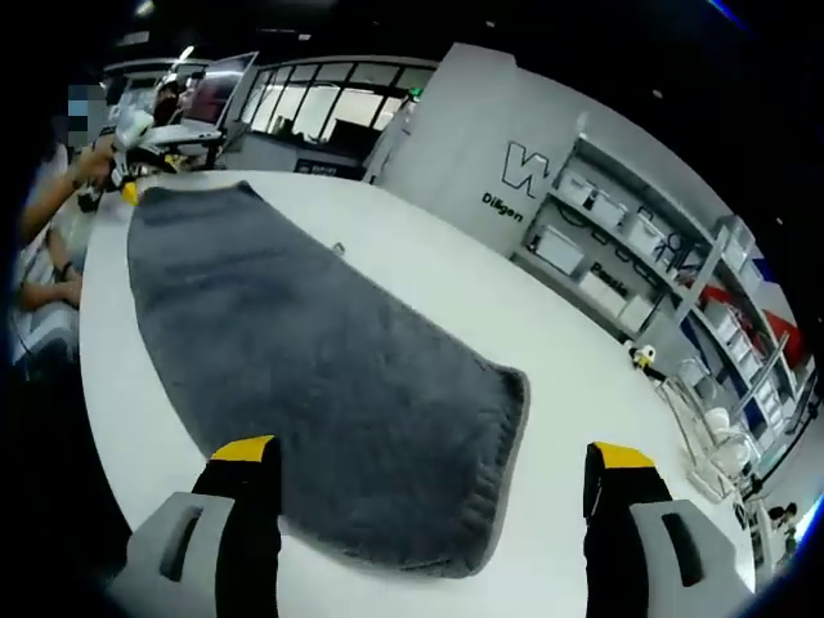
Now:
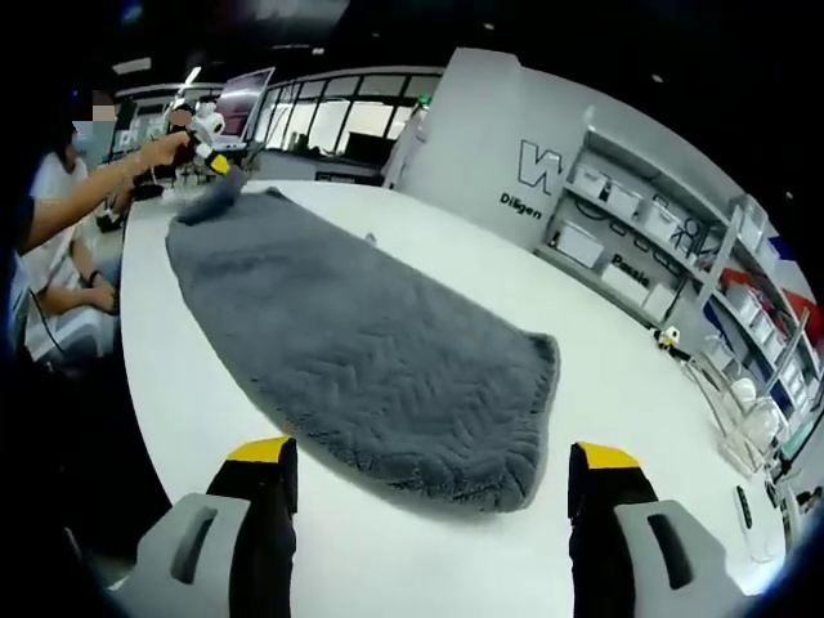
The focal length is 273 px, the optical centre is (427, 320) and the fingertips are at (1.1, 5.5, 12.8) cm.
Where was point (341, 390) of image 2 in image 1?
[292, 446]
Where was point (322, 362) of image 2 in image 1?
[273, 410]
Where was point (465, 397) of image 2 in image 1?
[424, 450]
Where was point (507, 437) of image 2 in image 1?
[464, 498]
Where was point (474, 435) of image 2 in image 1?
[429, 494]
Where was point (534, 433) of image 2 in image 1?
[495, 488]
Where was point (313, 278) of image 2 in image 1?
[272, 302]
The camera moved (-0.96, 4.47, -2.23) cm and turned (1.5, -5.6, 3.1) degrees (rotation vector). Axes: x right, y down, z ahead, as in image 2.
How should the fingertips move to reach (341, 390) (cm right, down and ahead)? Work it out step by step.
Same point in image 1: (292, 446)
Lens distortion: too large to triangulate
Estimated depth ~ 18.3 cm
Right of the camera ~ -6.1 cm
Down from the camera ~ 5.0 cm
Offset = (right, down, depth) - fingertips = (-6.1, 5.0, 18.3) - (1.1, 5.5, 12.8) = (-7.2, -0.5, 5.5) cm
If I closed now, would that point be between the fingertips? no
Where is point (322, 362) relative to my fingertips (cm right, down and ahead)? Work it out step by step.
Same point in image 1: (273, 410)
Lens distortion: too large to triangulate
Estimated depth ~ 19.8 cm
Right of the camera ~ -8.1 cm
Down from the camera ~ 3.2 cm
Offset = (right, down, depth) - fingertips = (-8.1, 3.2, 19.8) - (1.1, 5.5, 12.8) = (-9.2, -2.3, 7.0) cm
If I closed now, would that point be between the fingertips? no
